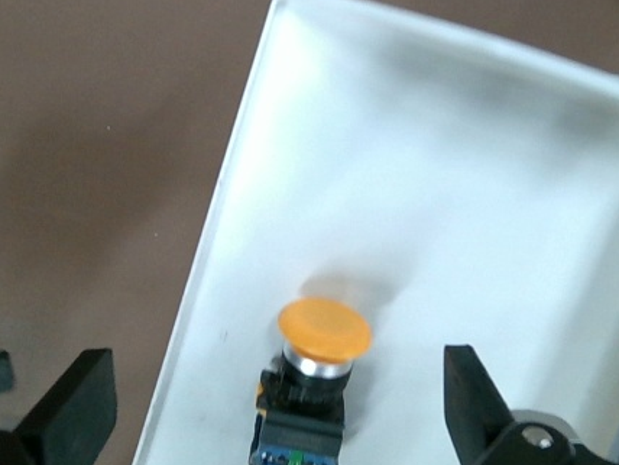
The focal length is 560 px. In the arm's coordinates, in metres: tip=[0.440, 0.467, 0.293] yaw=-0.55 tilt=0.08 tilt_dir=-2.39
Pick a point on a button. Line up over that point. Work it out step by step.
Button: at (316, 370)
Where the gripper would land: (292, 255)
Offset right in the image ≈ 0.010 m
Offset up in the image ≈ -0.035 m
Image right, in the arm's axes = (cos(yaw), sin(yaw)) = (cos(-0.55), sin(-0.55)) = (0.853, -0.523)
Image up, in the arm's axes = (-sin(yaw), cos(yaw)) = (0.523, 0.853)
Move = offset right × image right + offset up × image up = 0.010 × (0.853, -0.523) + (-0.035) × (0.523, 0.853) = (-0.010, -0.035) m
Goal = tip + move = (0.440, 0.467) + (-0.010, -0.035) = (0.430, 0.432) m
Distance to move = √((-0.010)² + (-0.035)²) = 0.036 m
Lined up before moving (within 0.02 m)? 0.036 ≥ 0.02, so no
